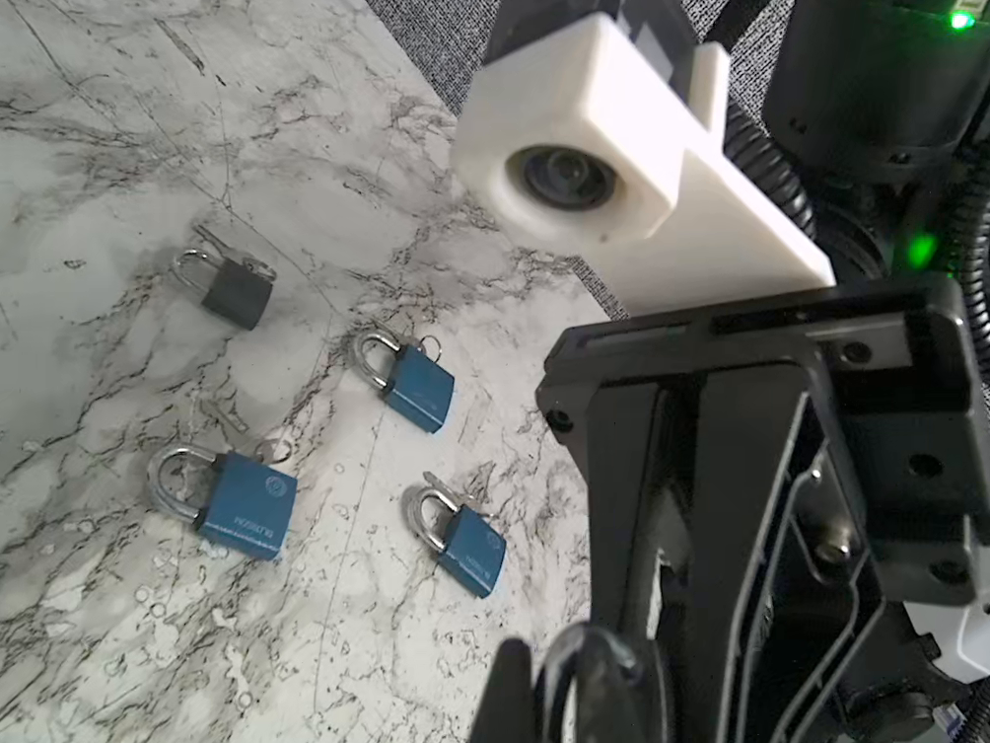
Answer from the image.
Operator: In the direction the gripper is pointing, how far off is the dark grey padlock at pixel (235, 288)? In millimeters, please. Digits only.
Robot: 261
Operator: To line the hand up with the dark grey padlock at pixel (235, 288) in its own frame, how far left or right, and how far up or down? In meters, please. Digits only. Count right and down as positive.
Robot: -0.164, 0.067
